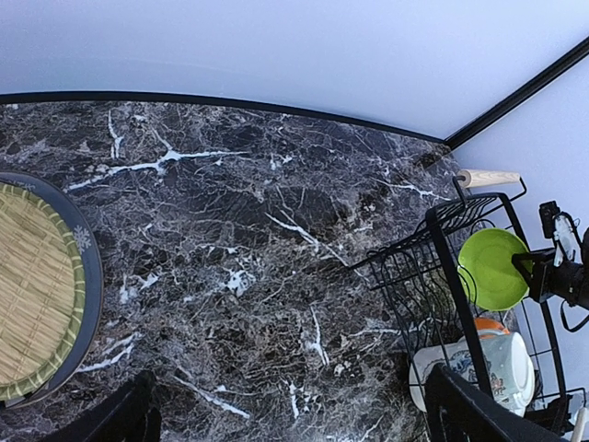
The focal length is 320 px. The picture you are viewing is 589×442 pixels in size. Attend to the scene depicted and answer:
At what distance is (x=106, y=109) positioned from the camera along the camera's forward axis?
32.1 centimetres

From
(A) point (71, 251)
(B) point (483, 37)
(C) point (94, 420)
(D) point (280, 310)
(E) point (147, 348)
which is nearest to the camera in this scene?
(C) point (94, 420)

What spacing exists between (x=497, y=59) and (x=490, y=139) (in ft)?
0.992

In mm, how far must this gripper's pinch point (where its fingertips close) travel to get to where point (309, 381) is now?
257

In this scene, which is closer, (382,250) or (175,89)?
(175,89)

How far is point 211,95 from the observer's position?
16.88 inches

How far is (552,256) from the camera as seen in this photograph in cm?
35.5

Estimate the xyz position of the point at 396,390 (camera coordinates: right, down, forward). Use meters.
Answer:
(0.148, 0.228, 0.369)

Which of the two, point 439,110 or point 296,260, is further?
point 439,110

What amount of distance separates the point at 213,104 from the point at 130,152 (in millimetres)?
145

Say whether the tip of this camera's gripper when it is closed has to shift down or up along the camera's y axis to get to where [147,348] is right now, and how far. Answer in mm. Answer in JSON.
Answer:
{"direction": "down", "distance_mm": 61}

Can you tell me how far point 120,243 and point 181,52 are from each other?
23.9cm

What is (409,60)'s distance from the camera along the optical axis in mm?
469

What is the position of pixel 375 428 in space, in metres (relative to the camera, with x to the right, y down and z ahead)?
(0.111, 0.260, 0.330)

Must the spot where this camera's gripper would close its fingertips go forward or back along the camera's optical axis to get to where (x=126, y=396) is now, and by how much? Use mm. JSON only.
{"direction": "back", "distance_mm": 21}

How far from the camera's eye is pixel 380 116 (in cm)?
62.6

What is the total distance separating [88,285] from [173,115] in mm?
237

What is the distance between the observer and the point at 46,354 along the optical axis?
17.4 centimetres

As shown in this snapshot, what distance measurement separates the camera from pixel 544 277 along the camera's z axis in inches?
13.73

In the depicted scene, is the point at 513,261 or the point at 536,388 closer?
the point at 513,261

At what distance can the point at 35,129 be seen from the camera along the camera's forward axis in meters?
0.264

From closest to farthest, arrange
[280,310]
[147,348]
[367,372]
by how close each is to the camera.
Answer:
[147,348] → [280,310] → [367,372]

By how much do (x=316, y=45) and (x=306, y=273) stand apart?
0.308 m

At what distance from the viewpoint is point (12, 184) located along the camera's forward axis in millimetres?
208

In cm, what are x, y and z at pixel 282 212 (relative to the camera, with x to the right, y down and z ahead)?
(-0.6, -1.2, 39.4)

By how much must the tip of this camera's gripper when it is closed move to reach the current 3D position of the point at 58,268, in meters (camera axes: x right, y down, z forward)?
(-0.188, -0.017, 0.116)

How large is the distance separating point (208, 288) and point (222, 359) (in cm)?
7.2
